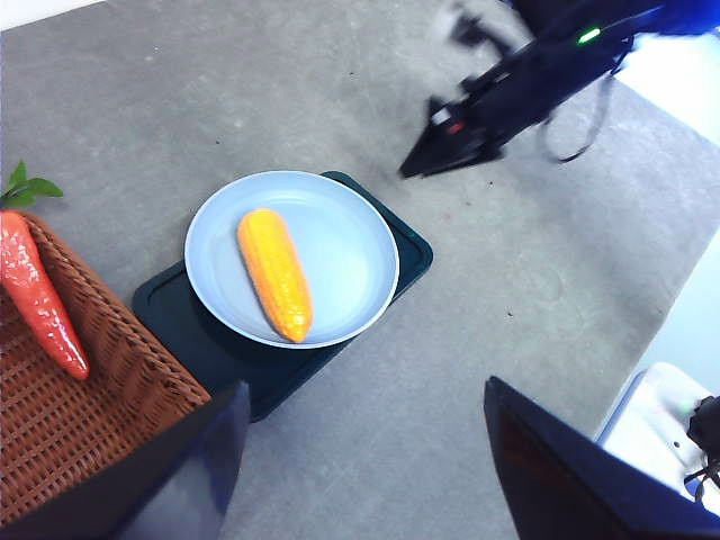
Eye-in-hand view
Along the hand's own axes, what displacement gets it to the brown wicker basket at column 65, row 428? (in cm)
22.6 centimetres to the left, 17.3 centimetres down and 21.2 centimetres forward in the hand's frame.
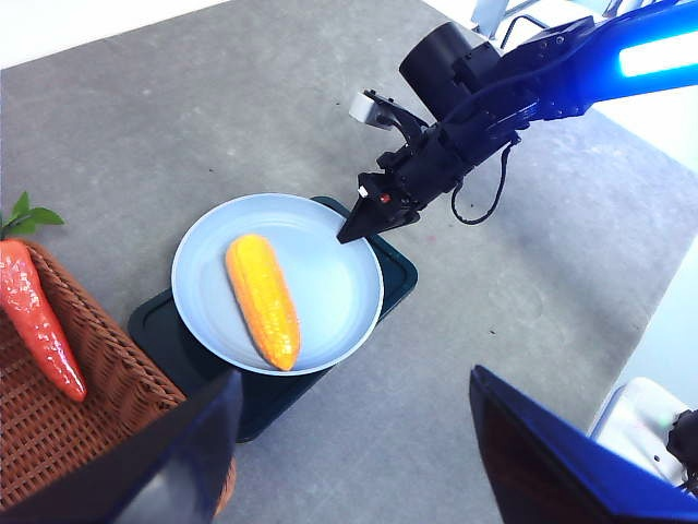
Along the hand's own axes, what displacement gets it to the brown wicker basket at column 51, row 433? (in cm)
23.9 centimetres to the left, 19.0 centimetres down and 21.2 centimetres forward in the hand's frame.
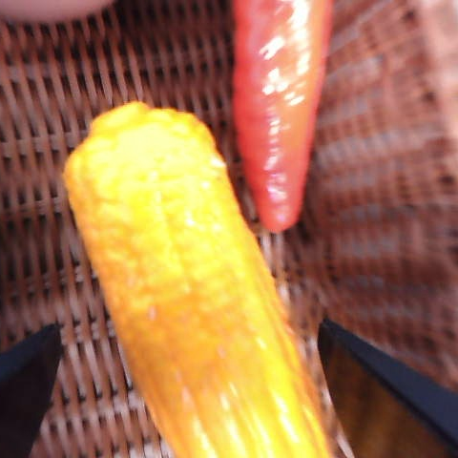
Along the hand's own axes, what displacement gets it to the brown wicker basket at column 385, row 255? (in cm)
6.0 centimetres to the right, 1.5 centimetres up and 2.1 centimetres forward in the hand's frame.
